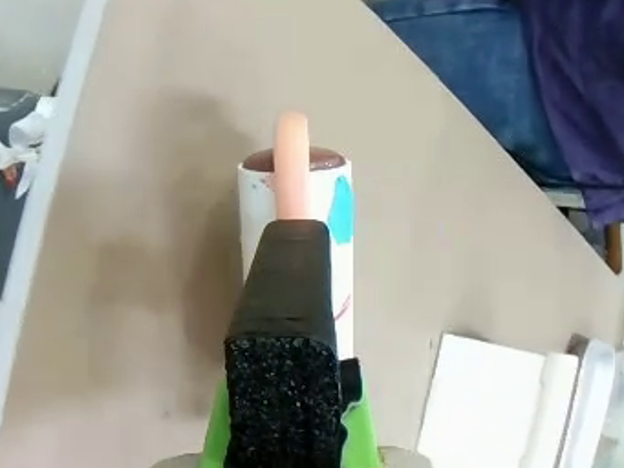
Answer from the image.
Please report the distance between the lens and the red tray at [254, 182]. I can't find the red tray in this picture.
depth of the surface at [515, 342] About 635 mm.
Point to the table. [200, 103]
